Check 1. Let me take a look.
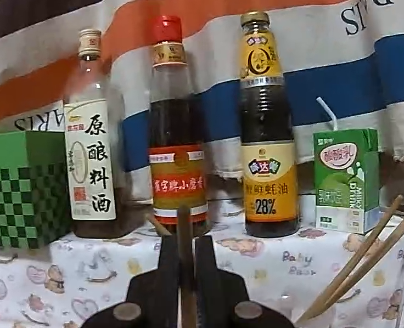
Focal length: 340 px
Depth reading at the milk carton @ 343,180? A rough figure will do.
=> approx. 13 inches
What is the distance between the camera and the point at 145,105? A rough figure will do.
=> approx. 15 inches
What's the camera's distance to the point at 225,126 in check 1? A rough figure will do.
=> approx. 15 inches
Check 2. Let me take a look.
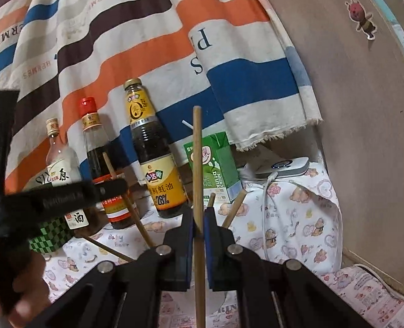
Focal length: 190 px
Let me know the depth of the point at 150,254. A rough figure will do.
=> approx. 3 inches
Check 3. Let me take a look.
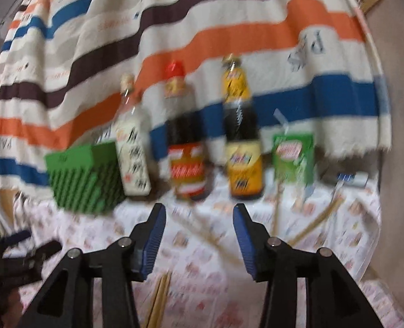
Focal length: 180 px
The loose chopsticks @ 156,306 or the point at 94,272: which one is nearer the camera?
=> the point at 94,272
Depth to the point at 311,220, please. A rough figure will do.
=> approx. 10 inches
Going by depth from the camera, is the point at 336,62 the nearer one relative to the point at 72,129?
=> yes
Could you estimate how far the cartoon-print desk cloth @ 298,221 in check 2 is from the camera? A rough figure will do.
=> approx. 11 inches
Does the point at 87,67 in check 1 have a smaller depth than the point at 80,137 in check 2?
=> no
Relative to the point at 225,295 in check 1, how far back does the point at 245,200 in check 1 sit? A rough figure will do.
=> approx. 11 inches
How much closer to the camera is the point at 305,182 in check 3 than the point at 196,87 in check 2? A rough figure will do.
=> 3 inches
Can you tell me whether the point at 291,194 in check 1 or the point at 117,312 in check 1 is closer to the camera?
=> the point at 117,312 in check 1
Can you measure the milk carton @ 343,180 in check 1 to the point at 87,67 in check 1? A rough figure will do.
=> approx. 13 inches
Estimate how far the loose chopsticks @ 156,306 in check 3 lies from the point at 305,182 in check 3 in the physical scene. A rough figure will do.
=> approx. 12 inches
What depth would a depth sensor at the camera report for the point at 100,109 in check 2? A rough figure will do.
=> approx. 14 inches
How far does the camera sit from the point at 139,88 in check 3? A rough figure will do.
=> approx. 13 inches
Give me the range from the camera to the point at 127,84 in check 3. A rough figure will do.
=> approx. 12 inches
